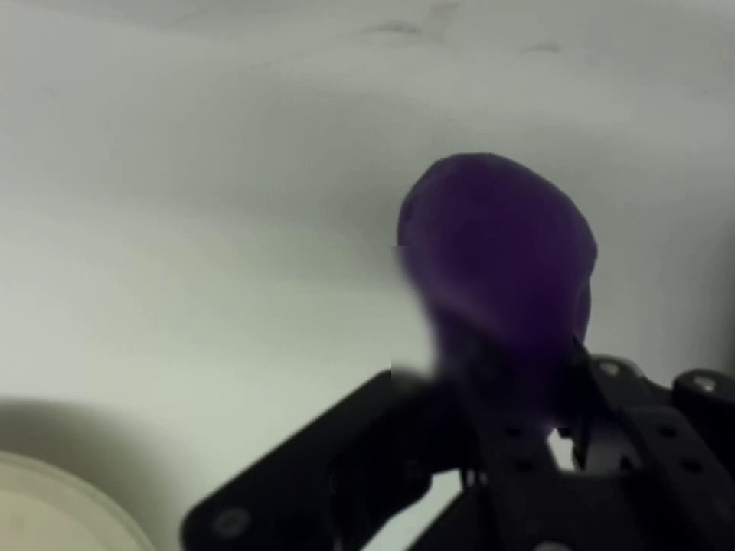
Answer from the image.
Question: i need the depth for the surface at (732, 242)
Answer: about 28.0 centimeters

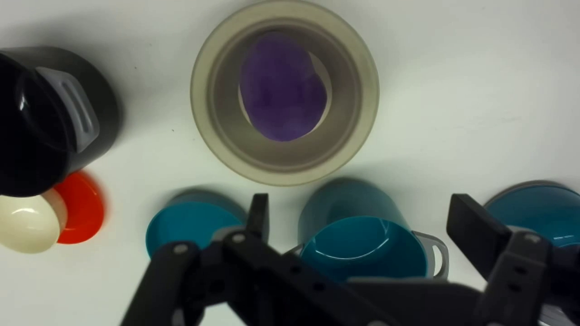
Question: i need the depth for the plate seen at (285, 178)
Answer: about 27.5 centimeters

